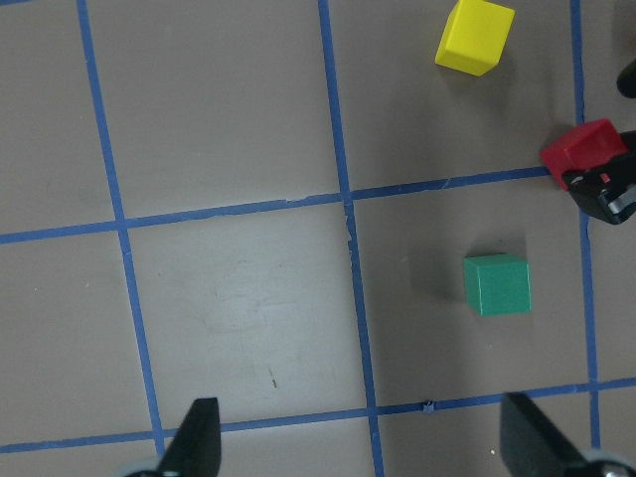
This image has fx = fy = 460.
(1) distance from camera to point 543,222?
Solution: 0.479 metres
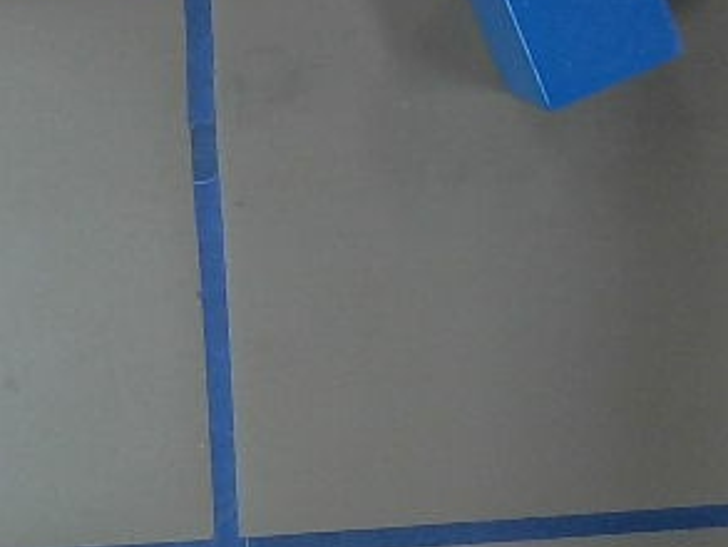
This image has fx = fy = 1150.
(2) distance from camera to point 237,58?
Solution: 0.425 metres
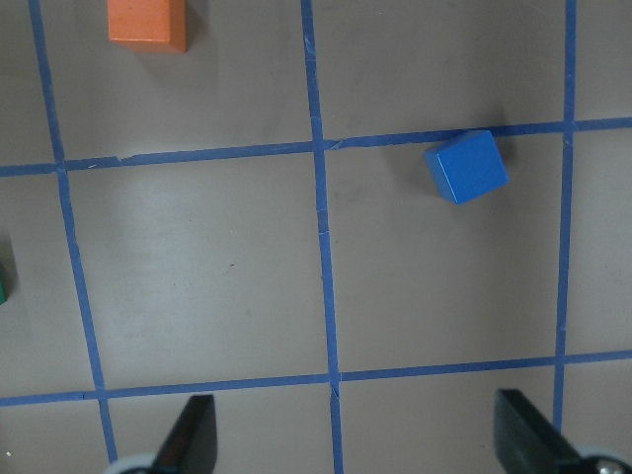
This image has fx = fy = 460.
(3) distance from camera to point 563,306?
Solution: 0.468 metres
